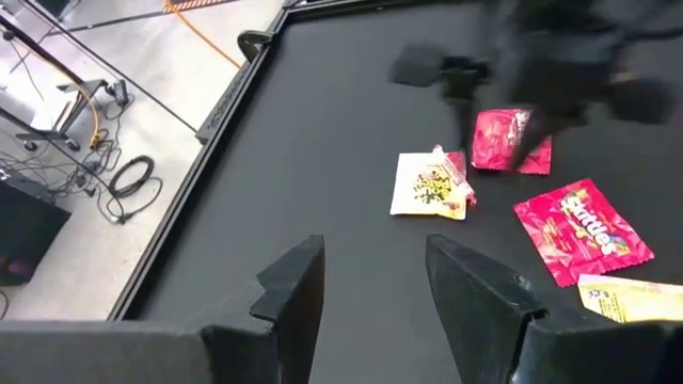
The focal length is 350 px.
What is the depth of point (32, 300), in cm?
180.2
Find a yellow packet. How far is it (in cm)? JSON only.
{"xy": [630, 300], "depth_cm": 25.7}
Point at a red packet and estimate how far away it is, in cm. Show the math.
Pixel: (587, 241)
Edge pixels: (558, 190), (607, 271)
Size in the image = sqrt((607 - 558)^2 + (271 - 190)^2) = 95 px
True size ≈ 8.1 cm
Distance from the camera = focal length * true size / size in the image = 350 * 8.1 / 95 = 29.8 cm
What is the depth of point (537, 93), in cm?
19.3
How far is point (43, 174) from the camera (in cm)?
225.6
